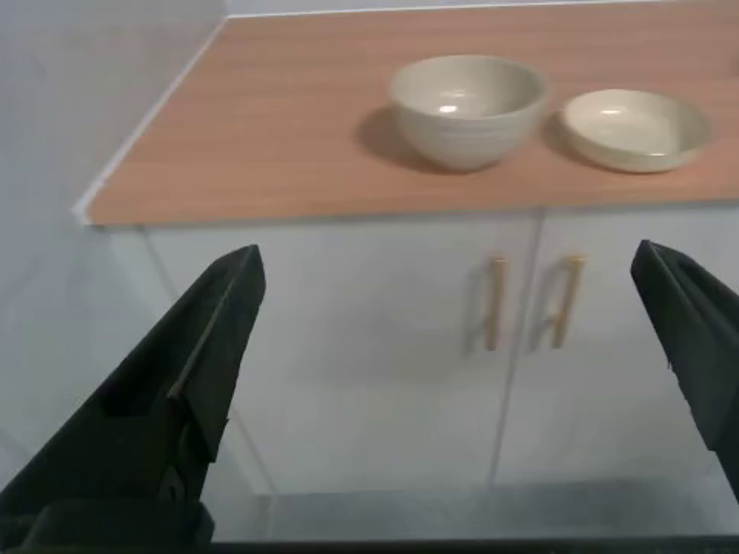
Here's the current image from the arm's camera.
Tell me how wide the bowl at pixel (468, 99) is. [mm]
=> 116mm
